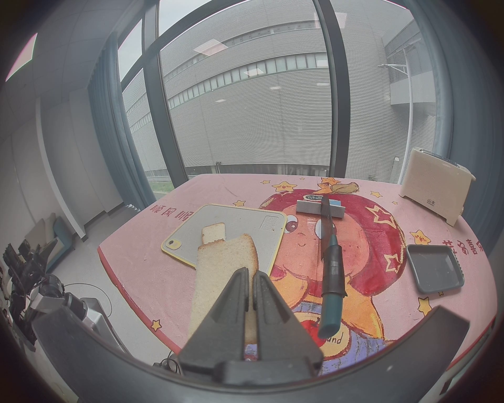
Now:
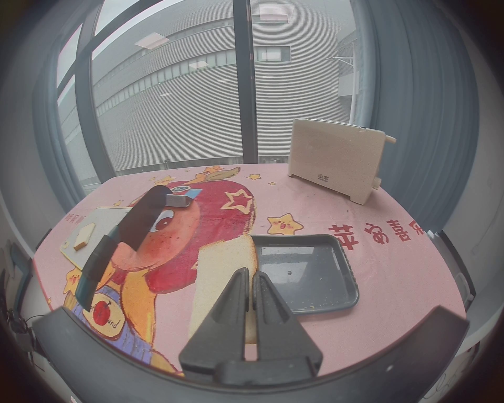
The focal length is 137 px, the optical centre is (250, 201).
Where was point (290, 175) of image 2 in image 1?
[402, 196]
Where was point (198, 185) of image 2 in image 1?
[331, 196]
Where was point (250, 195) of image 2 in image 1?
[387, 211]
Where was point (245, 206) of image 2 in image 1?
[391, 221]
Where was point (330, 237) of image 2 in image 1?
[447, 247]
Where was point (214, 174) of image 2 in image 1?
[338, 187]
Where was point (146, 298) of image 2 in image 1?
[363, 303]
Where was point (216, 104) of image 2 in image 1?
[307, 114]
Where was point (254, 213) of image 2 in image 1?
[400, 228]
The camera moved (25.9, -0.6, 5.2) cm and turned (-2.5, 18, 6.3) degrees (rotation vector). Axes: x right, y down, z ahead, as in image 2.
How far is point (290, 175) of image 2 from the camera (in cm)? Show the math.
Same point in image 1: (402, 196)
Lens distortion: too large to triangulate
Estimated depth ≈ 38.4 cm
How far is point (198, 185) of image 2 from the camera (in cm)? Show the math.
Same point in image 1: (331, 196)
Lens distortion: too large to triangulate
Estimated depth ≈ 37.3 cm
